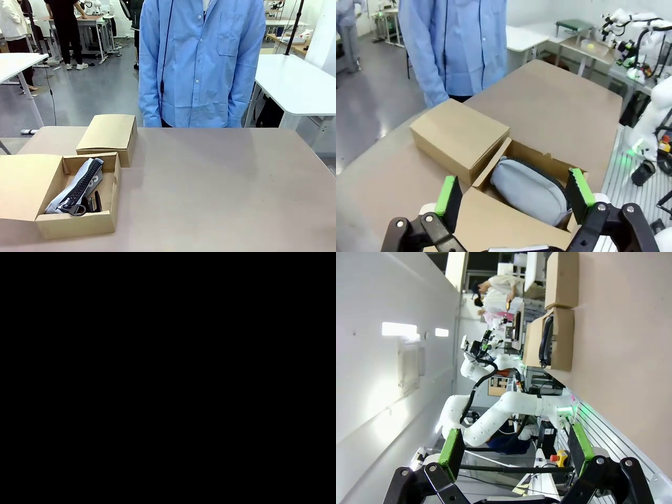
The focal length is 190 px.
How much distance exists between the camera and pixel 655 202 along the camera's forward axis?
615 mm

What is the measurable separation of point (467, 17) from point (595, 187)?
0.75 m

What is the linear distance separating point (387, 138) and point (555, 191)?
5.438ft

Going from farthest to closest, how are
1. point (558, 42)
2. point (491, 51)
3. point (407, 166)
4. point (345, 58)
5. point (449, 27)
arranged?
1. point (345, 58)
2. point (558, 42)
3. point (491, 51)
4. point (449, 27)
5. point (407, 166)

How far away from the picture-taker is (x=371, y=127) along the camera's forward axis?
1.66 metres

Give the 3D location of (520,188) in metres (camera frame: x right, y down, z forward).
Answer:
(0.040, 0.142, 0.437)

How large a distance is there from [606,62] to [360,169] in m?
2.44

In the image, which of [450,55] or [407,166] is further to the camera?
[450,55]

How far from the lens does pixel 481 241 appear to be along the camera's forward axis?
30.7 cm

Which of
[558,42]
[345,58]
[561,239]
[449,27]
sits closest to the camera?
[561,239]

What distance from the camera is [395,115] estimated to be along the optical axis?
71.30 inches

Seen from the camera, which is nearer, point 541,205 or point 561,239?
point 561,239

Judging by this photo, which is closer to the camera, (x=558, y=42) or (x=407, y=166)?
(x=407, y=166)

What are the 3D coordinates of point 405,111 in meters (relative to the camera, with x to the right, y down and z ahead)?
(-1.058, -0.179, 1.858)

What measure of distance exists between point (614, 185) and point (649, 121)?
35.5cm

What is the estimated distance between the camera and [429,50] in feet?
2.06

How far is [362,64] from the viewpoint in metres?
2.67

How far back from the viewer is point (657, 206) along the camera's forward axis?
508 mm

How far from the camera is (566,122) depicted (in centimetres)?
72.8

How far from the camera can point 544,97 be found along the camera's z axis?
0.83 meters

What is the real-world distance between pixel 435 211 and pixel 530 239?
29.3 cm

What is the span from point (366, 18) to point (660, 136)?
19.131ft

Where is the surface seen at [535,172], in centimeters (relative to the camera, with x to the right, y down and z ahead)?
(7.2, 10.2, 43.2)
